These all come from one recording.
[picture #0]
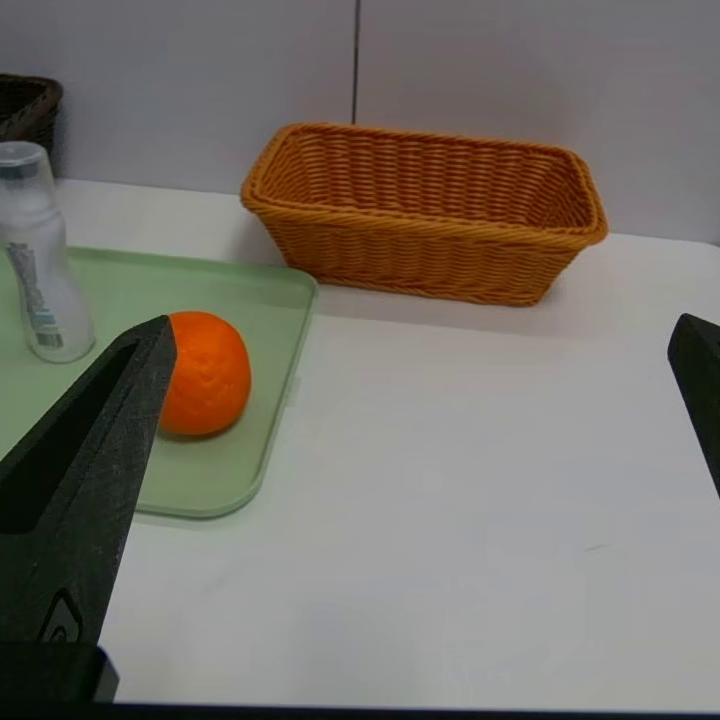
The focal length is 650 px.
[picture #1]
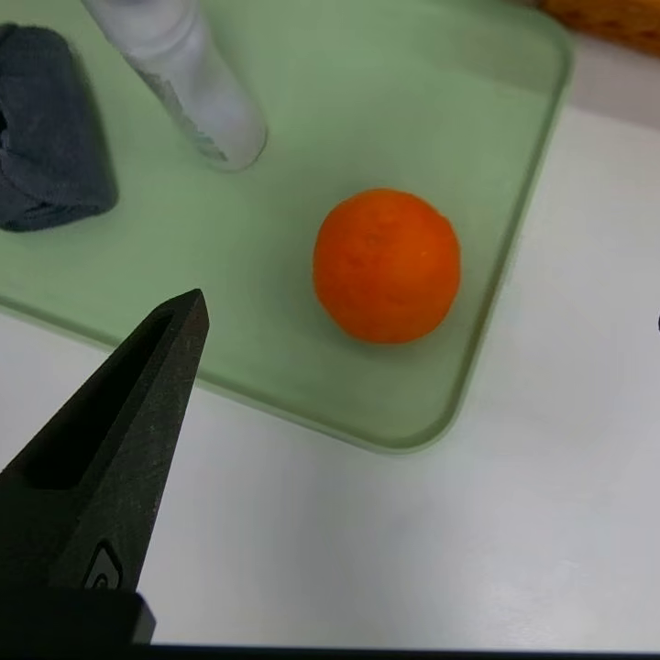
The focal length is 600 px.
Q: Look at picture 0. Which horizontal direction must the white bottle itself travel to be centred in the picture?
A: right
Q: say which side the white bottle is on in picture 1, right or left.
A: left
